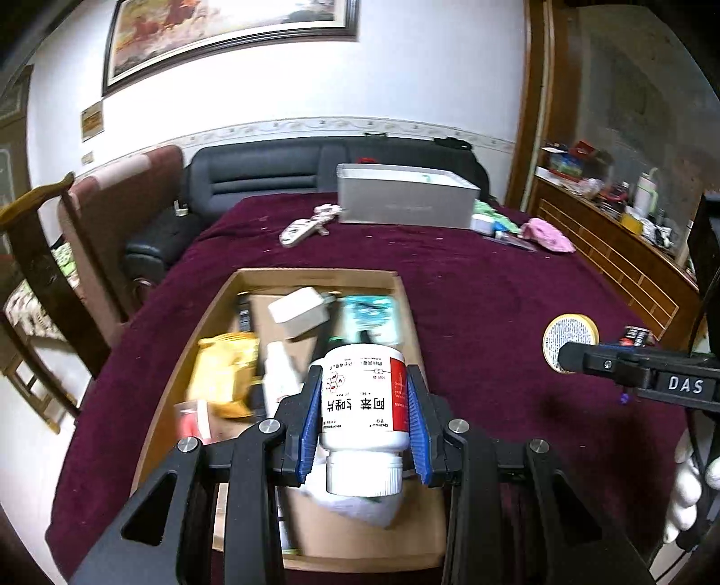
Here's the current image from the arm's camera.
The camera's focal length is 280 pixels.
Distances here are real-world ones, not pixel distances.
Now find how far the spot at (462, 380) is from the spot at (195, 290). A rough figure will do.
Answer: 35 centimeters
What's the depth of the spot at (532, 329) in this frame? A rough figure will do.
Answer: 31 centimeters
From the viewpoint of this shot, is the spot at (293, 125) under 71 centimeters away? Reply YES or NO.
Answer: NO
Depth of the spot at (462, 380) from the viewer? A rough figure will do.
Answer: 25 centimeters
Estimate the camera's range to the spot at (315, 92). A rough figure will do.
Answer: 125 centimeters
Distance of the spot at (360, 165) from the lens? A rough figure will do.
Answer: 62 centimeters
